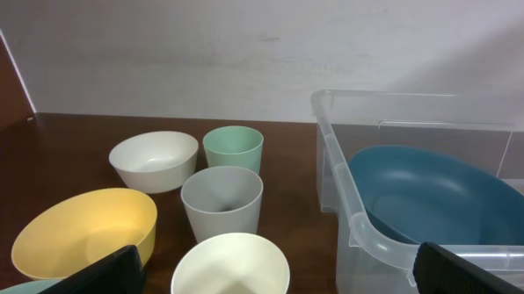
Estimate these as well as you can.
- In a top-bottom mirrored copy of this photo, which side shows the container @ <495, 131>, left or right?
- right
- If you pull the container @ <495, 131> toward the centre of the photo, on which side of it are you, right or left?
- left
